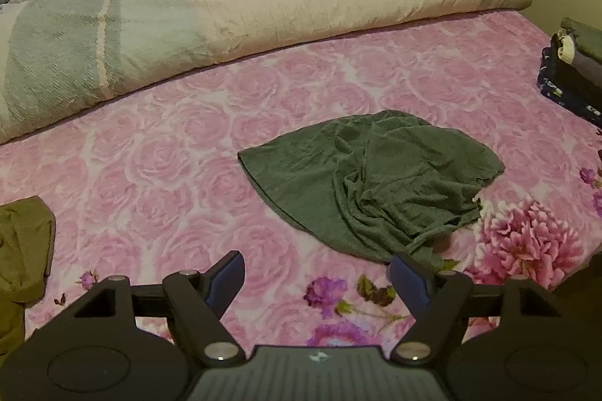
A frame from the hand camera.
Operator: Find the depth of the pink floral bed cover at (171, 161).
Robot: 55.8 cm.
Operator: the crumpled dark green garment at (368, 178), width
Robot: 39.0 cm.
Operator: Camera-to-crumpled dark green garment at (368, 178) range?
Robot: 48.3 cm.
